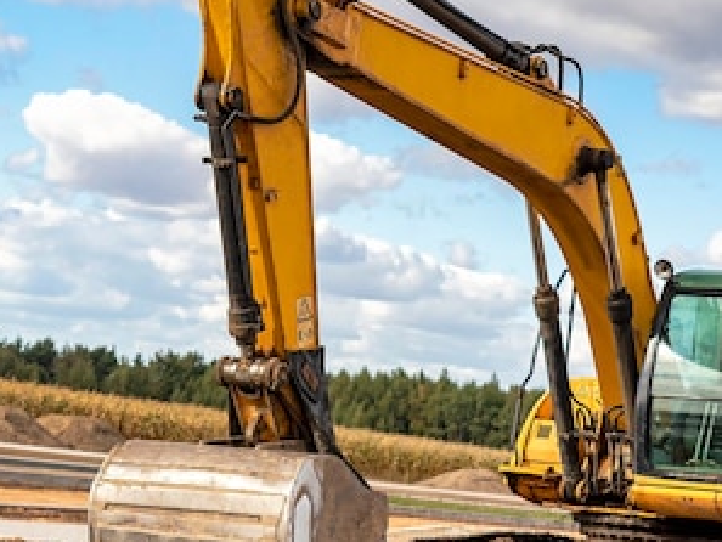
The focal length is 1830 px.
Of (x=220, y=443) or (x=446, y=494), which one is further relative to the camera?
(x=446, y=494)

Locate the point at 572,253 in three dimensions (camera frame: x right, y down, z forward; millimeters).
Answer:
(1670, -135, 14384)

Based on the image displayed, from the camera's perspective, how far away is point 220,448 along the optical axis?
11.2 metres

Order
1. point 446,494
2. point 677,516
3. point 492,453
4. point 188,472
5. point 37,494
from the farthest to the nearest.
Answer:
1. point 492,453
2. point 446,494
3. point 37,494
4. point 677,516
5. point 188,472

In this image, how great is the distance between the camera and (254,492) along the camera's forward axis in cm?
1059

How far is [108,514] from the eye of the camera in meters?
11.2

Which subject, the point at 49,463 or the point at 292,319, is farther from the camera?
the point at 49,463

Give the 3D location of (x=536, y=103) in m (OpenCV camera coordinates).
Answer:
(1.30, -1.24, 13.53)

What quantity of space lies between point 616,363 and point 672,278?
0.81 meters

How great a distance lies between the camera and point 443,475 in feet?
169

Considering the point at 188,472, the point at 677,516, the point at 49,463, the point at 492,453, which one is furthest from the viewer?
the point at 492,453

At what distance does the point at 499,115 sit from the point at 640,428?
106 inches

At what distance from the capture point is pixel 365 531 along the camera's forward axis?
11.0 meters

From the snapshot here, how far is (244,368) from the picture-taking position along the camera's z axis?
11284 millimetres

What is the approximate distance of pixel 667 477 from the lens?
13737mm

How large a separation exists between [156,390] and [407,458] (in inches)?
642

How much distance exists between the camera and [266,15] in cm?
1152

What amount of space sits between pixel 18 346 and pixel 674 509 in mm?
58391

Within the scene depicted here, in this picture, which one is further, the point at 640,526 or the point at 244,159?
the point at 640,526

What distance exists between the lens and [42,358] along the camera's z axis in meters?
70.2

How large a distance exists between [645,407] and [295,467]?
417cm

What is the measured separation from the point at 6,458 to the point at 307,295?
1033 inches

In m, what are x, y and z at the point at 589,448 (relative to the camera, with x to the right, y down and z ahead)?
(1.85, 1.44, 14.72)
